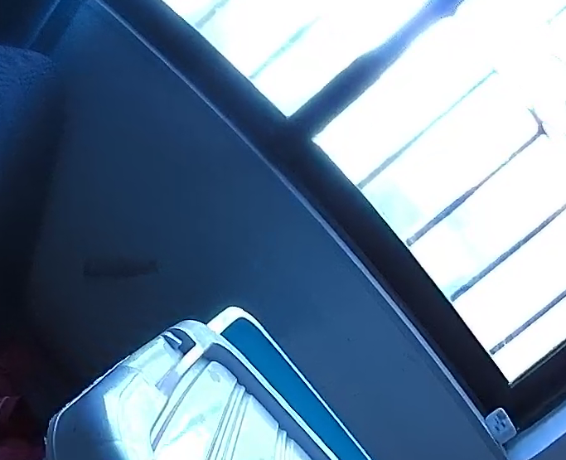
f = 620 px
distance camera point (x=234, y=210)
Approximately 99.2 centimetres
Would you say point (x=431, y=164) lies more than 67 centimetres from where the camera is?
Yep
please estimate depth for point (x=514, y=385)
Approximately 113.5 centimetres
Relative to the camera, is point (x=453, y=417) farther off than point (x=461, y=270)?
Nope
